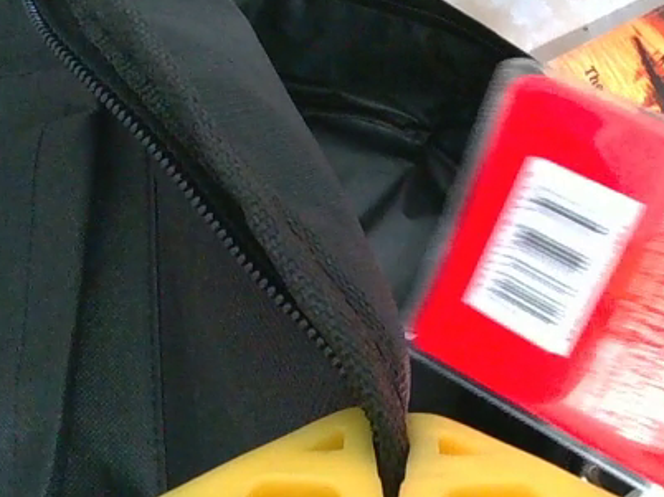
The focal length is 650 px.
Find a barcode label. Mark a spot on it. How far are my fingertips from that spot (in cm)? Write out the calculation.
Where the fingertips would meet: at (392, 448), depth ≈ 9.4 cm
Barcode label: at (565, 227), depth ≈ 15.7 cm
Ahead = object depth - fingertip depth = 15.7 - 9.4 = 6.3 cm
Right of the fingertips ≈ 4.2 cm
Down from the fingertips ≈ -3.1 cm
Straight-line distance = √(ahead² + right² + down²) = √(6.3² + 4.2² + (-3.1)²) = 8.2 cm
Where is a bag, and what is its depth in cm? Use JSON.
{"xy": [142, 268], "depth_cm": 30.1}
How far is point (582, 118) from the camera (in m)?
0.15
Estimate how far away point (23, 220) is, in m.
0.29
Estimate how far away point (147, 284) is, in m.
0.30
